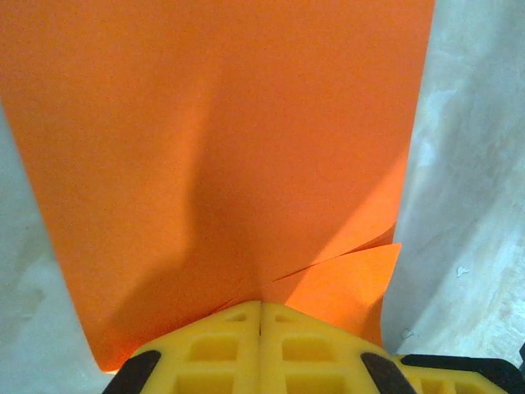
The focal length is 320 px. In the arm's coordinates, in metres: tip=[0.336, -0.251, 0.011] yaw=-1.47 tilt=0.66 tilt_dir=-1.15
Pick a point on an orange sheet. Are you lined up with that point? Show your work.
Orange sheet: at (214, 147)
Where the gripper would land if it went straight down: (258, 316)
Error right in the picture ≈ -0.014 m
Error up in the picture ≈ 0.051 m
Picture right, in the arm's axes = (cos(yaw), sin(yaw)) = (cos(-1.47), sin(-1.47)) = (0.101, -0.995)
Picture up, in the arm's axes = (-sin(yaw), cos(yaw)) = (0.995, 0.101)
Move = error right × picture right + error up × picture up = -0.014 × (0.101, -0.995) + 0.051 × (0.995, 0.101) = (0.049, 0.019) m
New position = tip + move = (0.336, -0.251) + (0.049, 0.019) = (0.385, -0.232) m
Distance to move = √(0.049² + 0.019²) = 0.053 m
Lined up (within 0.02 m)? 0.053 ≥ 0.02, so no
